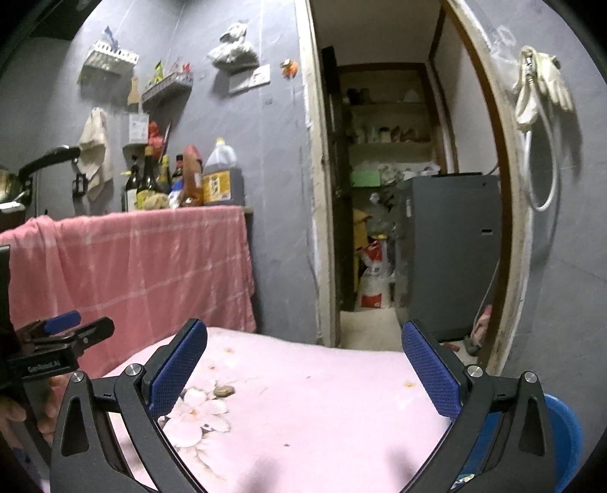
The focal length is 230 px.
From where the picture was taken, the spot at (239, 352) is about 34.0 centimeters away.
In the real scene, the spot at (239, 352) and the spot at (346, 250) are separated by 128.7 centimeters, point to point.
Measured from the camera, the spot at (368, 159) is 180.0 centimeters away.
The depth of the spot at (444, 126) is 142.9 centimeters.
